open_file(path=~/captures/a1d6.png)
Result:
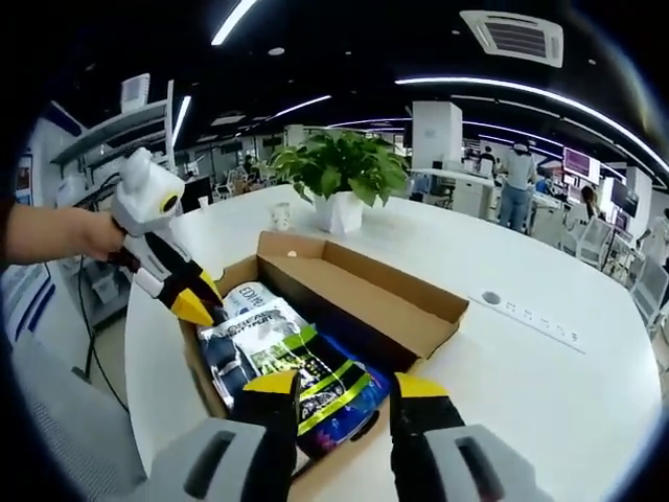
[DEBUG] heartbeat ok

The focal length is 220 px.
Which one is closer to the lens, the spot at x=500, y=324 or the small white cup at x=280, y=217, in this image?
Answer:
spot at x=500, y=324
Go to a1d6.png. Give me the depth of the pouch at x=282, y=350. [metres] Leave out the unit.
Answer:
0.202
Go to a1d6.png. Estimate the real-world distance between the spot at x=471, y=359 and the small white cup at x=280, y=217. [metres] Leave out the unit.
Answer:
0.628
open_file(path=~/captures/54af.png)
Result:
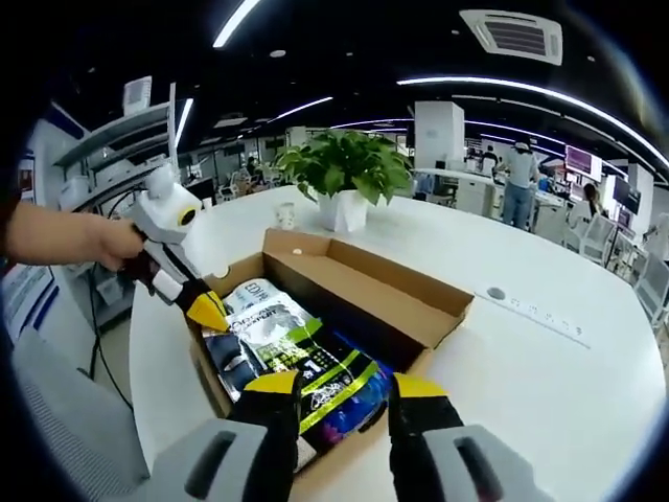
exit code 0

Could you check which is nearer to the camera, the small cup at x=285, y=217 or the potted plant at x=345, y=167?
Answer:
potted plant
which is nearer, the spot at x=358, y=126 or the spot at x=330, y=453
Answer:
spot at x=330, y=453
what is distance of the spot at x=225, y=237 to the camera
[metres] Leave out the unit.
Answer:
0.687
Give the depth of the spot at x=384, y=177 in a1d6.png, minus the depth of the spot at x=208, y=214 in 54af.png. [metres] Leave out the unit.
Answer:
-0.523
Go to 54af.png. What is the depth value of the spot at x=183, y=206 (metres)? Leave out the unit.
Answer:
0.188
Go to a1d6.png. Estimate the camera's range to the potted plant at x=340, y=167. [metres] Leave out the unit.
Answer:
0.522
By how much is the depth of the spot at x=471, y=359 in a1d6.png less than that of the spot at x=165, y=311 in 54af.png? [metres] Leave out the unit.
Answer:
0.095
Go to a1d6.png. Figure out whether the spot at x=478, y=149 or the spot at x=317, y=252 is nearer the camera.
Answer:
spot at x=317, y=252
